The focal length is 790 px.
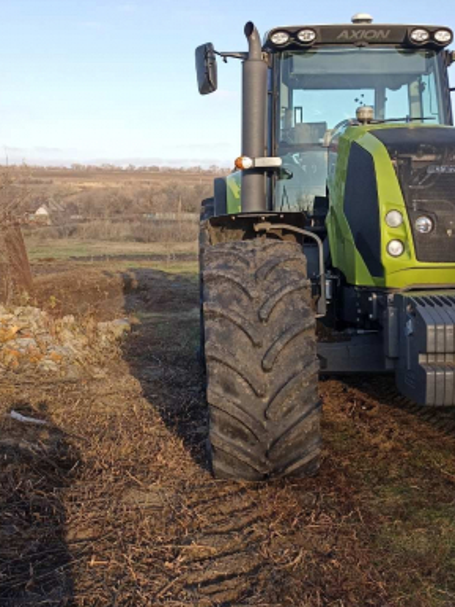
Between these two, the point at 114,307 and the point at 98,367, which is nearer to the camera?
the point at 98,367

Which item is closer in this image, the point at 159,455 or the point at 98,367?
the point at 159,455

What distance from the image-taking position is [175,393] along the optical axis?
642 cm

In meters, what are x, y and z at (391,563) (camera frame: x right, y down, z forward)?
(0.71, 1.12, 3.41)

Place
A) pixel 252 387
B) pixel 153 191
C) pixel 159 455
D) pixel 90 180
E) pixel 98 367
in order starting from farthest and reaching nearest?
pixel 90 180, pixel 153 191, pixel 98 367, pixel 159 455, pixel 252 387

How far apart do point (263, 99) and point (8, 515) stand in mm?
3079

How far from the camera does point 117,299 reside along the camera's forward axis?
11659mm

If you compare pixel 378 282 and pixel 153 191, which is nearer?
pixel 378 282

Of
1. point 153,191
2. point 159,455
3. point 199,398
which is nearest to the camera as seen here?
point 159,455

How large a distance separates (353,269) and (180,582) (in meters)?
2.20

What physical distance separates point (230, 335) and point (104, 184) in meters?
50.4

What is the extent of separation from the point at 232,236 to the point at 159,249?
1603cm

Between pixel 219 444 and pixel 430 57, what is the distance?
3.51 meters

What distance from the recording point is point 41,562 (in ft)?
11.5

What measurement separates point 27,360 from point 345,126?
3573 millimetres

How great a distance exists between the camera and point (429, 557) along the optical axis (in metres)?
3.48

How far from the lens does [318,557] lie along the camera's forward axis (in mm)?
3464

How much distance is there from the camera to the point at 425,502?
412 cm

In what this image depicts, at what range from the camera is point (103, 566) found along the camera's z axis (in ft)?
11.3

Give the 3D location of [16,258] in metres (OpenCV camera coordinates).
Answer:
(-2.97, -0.64, 11.26)

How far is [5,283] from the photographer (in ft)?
35.6

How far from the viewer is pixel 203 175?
7263cm

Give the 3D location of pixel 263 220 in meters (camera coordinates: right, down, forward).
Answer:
(0.23, -0.52, 4.92)
